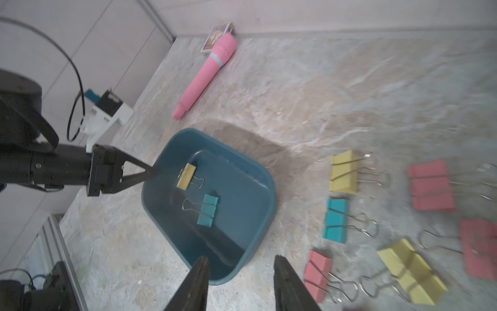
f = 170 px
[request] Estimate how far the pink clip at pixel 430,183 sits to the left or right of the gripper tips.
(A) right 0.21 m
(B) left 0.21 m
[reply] A
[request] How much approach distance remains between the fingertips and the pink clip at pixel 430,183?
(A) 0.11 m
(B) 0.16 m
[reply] A
